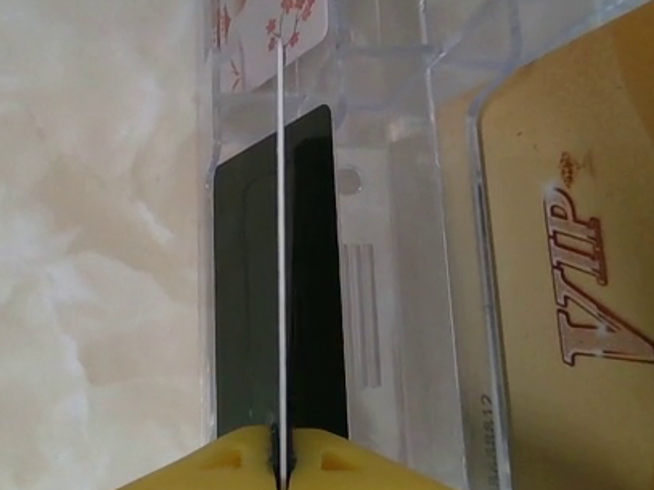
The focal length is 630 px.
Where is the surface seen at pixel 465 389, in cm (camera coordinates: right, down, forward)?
(2.5, 2.6, 11.8)

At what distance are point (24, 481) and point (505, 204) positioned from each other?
12.8cm

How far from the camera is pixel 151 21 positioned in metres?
0.173

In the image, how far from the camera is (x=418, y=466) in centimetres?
15.5

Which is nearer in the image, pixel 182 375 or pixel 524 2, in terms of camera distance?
pixel 182 375

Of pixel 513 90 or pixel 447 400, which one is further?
pixel 447 400

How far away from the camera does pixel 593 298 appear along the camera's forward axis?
0.321ft

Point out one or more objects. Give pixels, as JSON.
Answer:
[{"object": "clear acrylic compartment tray", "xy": [410, 74]}]

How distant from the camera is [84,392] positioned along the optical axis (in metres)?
0.154

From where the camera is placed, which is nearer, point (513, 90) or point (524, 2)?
point (513, 90)

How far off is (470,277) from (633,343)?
33 mm

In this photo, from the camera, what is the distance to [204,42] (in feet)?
0.572

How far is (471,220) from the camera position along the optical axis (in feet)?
0.393

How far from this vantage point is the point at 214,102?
172 mm

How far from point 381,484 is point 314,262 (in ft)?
0.166

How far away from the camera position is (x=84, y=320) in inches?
6.18

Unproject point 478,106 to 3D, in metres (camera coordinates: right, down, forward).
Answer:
(0.028, -0.026, 0.119)

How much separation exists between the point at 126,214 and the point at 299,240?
0.213 ft
